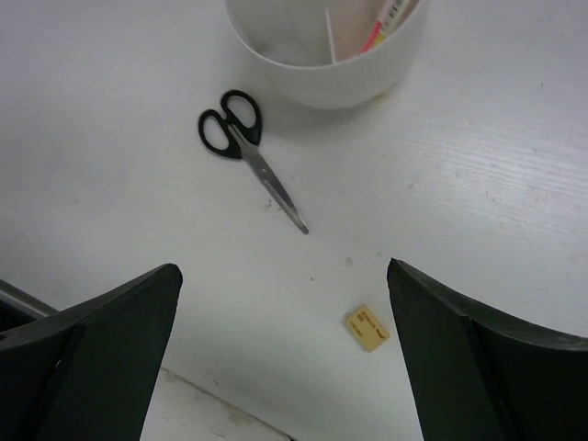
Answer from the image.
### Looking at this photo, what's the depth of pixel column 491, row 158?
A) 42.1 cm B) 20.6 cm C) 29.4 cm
C) 29.4 cm

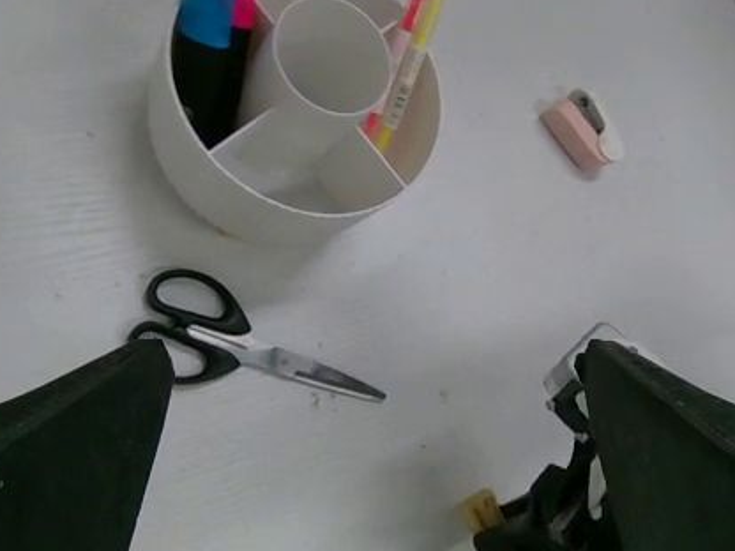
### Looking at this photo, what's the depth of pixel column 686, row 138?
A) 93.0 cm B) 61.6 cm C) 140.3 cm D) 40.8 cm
B) 61.6 cm

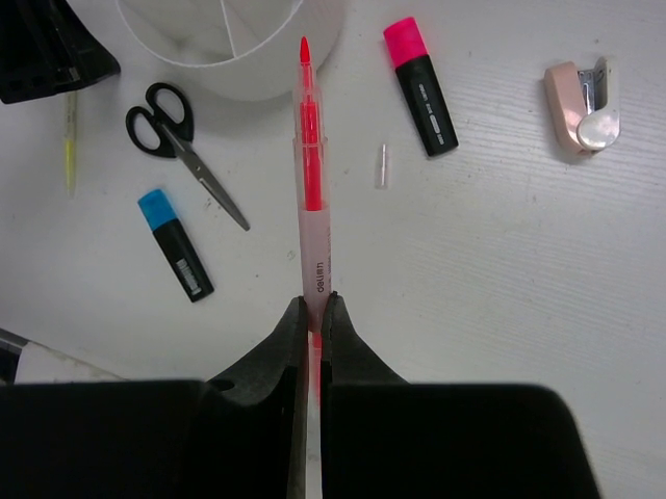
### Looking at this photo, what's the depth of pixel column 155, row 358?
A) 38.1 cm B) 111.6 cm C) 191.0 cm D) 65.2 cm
A) 38.1 cm

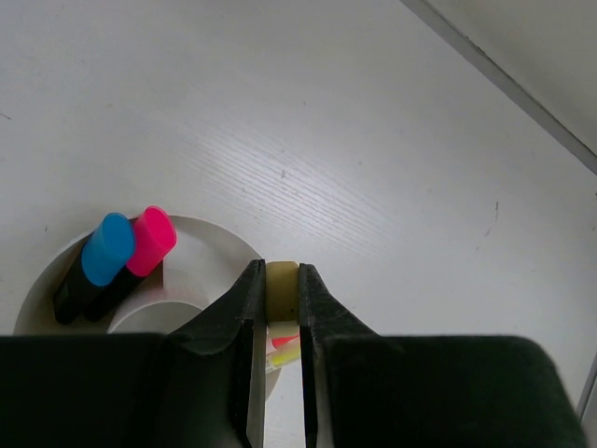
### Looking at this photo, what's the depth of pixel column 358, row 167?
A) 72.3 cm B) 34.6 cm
B) 34.6 cm

